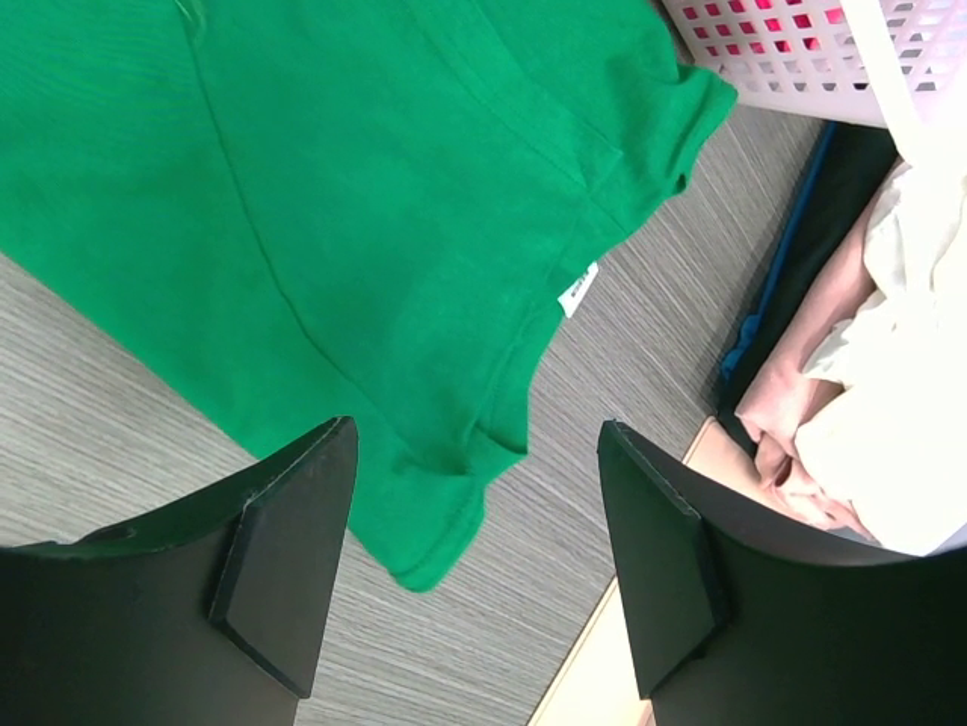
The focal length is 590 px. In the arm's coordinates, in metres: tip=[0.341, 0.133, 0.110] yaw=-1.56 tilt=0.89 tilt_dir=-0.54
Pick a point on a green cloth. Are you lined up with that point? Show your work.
Green cloth: pixel (327, 210)
Going straight down, the gripper lands at: (358, 382)
Offset right in the picture: about -0.009 m
Offset up in the picture: about 0.061 m
Picture right, in the arm's axes = (cos(yaw), sin(yaw)) = (cos(-1.56), sin(-1.56)) = (0.011, -1.000)
Picture up, in the arm's axes = (-sin(yaw), cos(yaw)) = (1.000, 0.011)
Move = offset right * picture right + offset up * picture up = -0.009 * (0.011, -1.000) + 0.061 * (1.000, 0.011) = (0.061, 0.010) m
Goal = tip + move = (0.341, 0.133) + (0.061, 0.010) = (0.402, 0.143) m
Distance to move = sqrt(0.061^2 + 0.010^2) = 0.062 m
Lined up (within 0.02 m)? 0.062 >= 0.02, so no
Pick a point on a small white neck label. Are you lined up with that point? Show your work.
Small white neck label: pixel (576, 294)
Going straight down, the gripper lands at: (358, 382)
Offset right in the picture: about 0.111 m
Offset up in the picture: about 0.031 m
Picture right, in the arm's axes = (cos(yaw), sin(yaw)) = (cos(-1.56), sin(-1.56)) = (0.011, -1.000)
Picture up, in the arm's axes = (-sin(yaw), cos(yaw)) = (1.000, 0.011)
Move = offset right * picture right + offset up * picture up = 0.111 * (0.011, -1.000) + 0.031 * (1.000, 0.011) = (0.032, -0.111) m
Goal = tip + move = (0.341, 0.133) + (0.032, -0.111) = (0.373, 0.022) m
Distance to move = sqrt(0.032^2 + (-0.111)^2) = 0.116 m
Lined up (within 0.02 m)? 0.116 >= 0.02, so no
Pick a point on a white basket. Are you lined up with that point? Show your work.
White basket: pixel (790, 56)
Going straight down, the gripper lands at: (358, 382)
Offset right in the picture: about 0.166 m
Offset up in the picture: about 0.129 m
Picture right, in the arm's axes = (cos(yaw), sin(yaw)) = (cos(-1.56), sin(-1.56)) = (0.011, -1.000)
Picture up, in the arm's axes = (-sin(yaw), cos(yaw)) = (1.000, 0.011)
Move = offset right * picture right + offset up * picture up = 0.166 * (0.011, -1.000) + 0.129 * (1.000, 0.011) = (0.131, -0.165) m
Goal = tip + move = (0.341, 0.133) + (0.131, -0.165) = (0.472, -0.032) m
Distance to move = sqrt(0.131^2 + (-0.165)^2) = 0.211 m
Lined up (within 0.02 m)? 0.211 >= 0.02, so no
